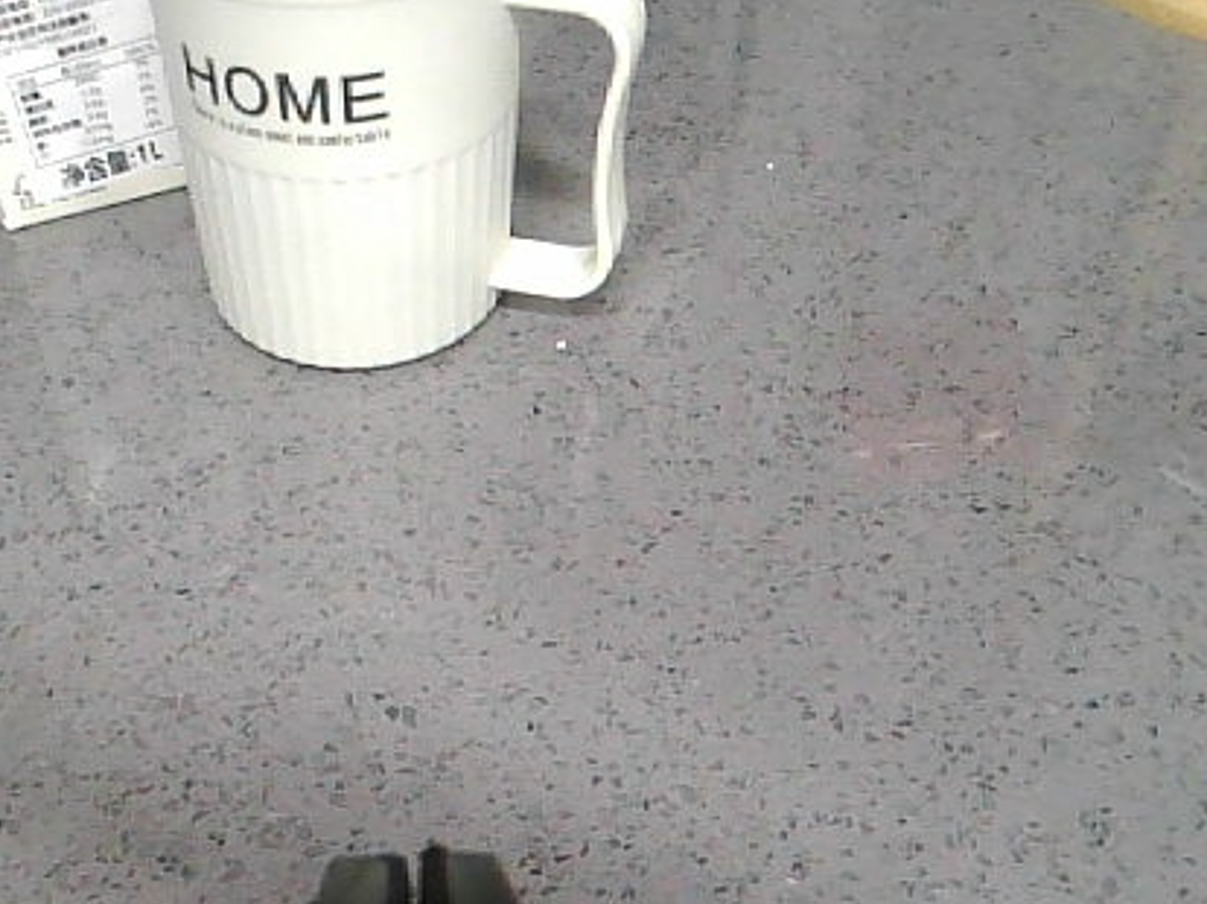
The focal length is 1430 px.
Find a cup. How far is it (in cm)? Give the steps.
Pixel: (348, 100)
Edge pixels: (185, 157), (622, 157)
Size in pixels = 622 - 185 = 437 px
Real size ~ 9.6 cm
Depth = focal length * real size / size in pixels = 1430 * 9.6 / 437 = 31.4 cm
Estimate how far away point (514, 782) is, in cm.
26.5
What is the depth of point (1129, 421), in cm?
32.7
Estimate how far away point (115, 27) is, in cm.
35.4
